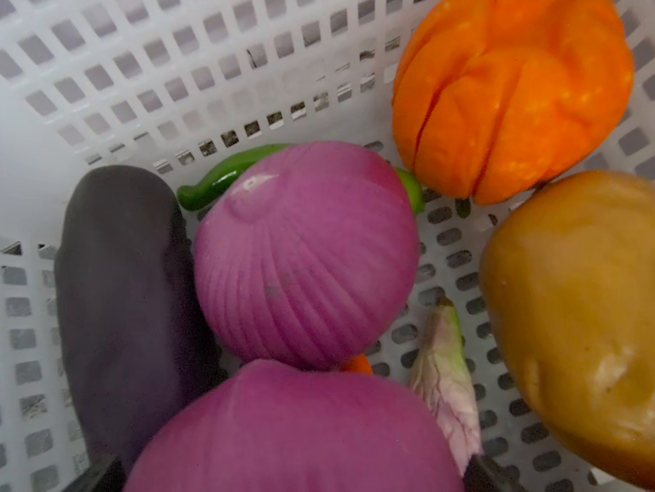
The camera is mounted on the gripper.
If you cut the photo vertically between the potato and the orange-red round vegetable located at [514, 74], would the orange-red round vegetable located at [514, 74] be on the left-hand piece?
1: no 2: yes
2
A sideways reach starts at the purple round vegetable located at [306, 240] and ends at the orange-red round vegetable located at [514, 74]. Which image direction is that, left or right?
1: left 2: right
2
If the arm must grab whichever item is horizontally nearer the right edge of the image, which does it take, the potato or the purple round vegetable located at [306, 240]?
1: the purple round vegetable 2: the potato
2
